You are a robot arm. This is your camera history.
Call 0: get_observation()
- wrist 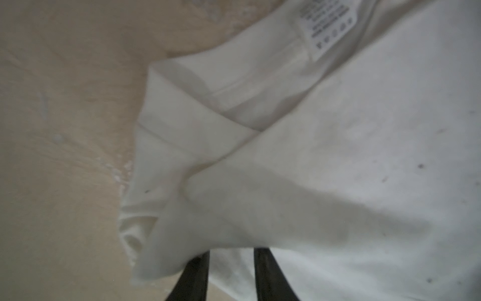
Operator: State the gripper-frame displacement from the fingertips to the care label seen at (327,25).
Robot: 45 millimeters to the right, 99 millimeters up, 30 millimeters forward
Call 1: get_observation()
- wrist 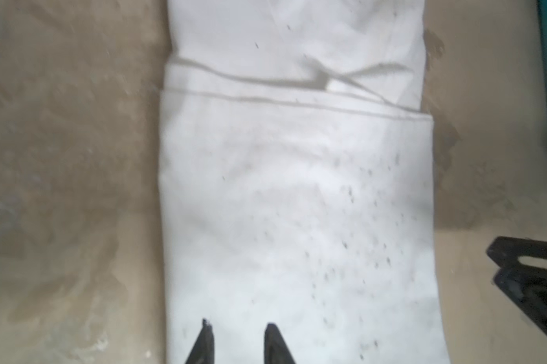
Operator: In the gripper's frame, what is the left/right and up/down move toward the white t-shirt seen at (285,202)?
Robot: 30 millimeters to the right, 6 millimeters up
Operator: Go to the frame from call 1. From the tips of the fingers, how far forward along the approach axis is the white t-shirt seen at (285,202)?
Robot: 80 millimeters
